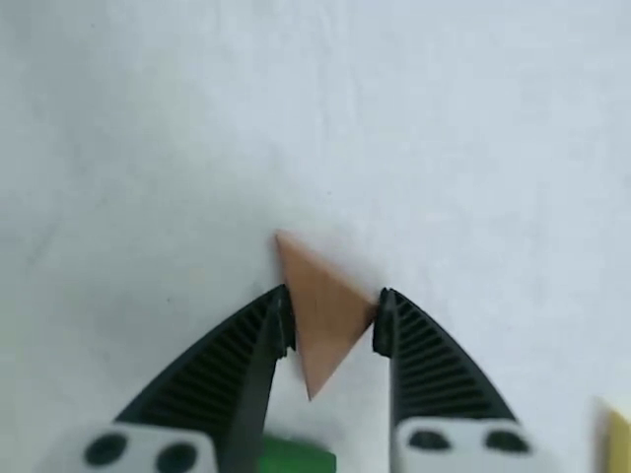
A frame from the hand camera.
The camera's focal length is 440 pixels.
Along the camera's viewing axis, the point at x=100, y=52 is 11.2 centimetres out.
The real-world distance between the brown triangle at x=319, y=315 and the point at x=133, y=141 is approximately 6.8 centimetres.
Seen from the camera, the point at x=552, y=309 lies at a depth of 12.6 centimetres.
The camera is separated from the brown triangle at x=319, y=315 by 12.4 centimetres.
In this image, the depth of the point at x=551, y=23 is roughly 10.9 centimetres.
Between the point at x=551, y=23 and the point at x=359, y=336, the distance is 9.4 centimetres.
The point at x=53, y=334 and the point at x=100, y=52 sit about 8.0 centimetres from each other.
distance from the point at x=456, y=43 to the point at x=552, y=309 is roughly 7.7 centimetres
